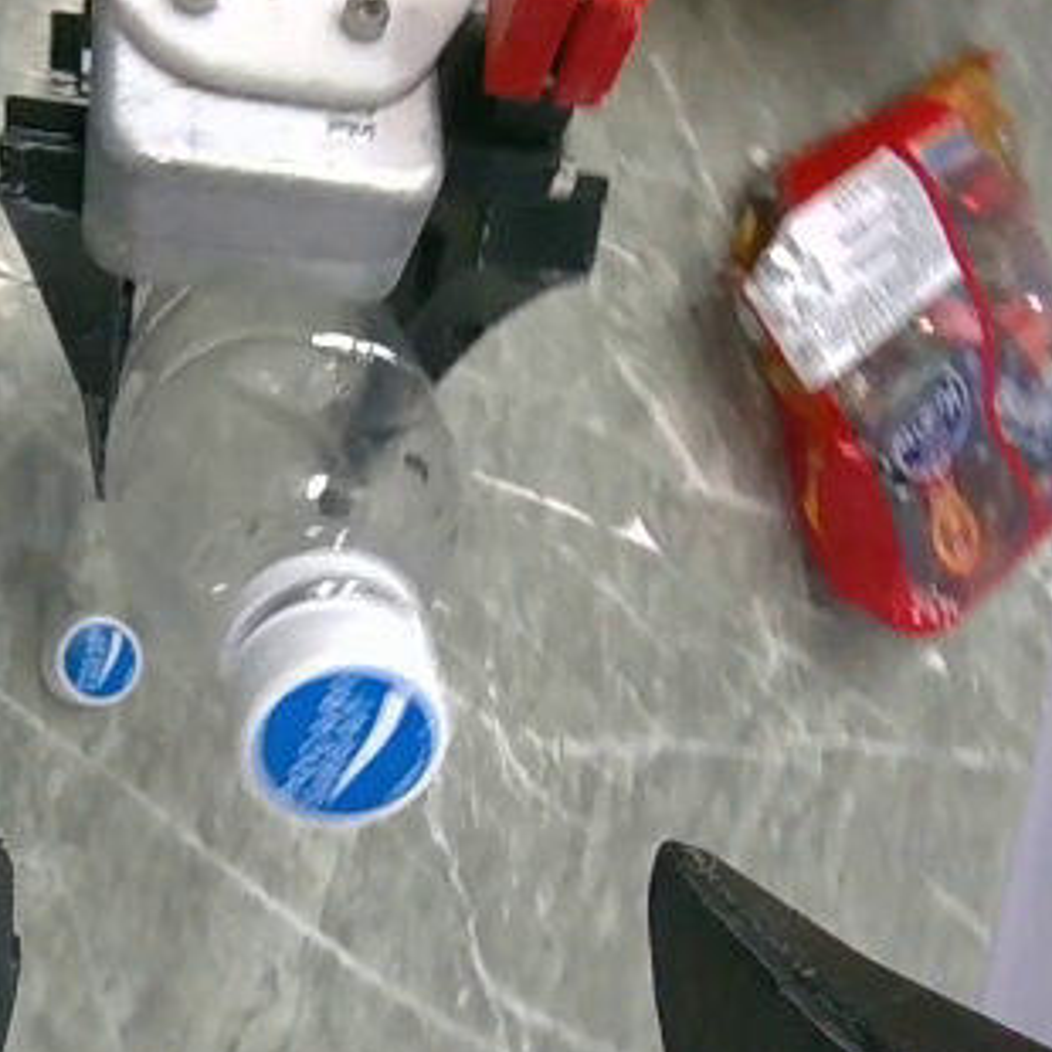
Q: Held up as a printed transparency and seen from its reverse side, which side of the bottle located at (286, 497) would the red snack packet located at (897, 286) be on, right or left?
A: left
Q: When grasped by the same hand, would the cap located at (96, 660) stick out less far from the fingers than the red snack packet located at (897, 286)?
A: yes
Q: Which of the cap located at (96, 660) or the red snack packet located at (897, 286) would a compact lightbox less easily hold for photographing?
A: the red snack packet
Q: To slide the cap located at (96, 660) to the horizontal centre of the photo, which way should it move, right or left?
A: right
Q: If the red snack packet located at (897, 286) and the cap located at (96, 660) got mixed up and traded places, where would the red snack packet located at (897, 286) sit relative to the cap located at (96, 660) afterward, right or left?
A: left
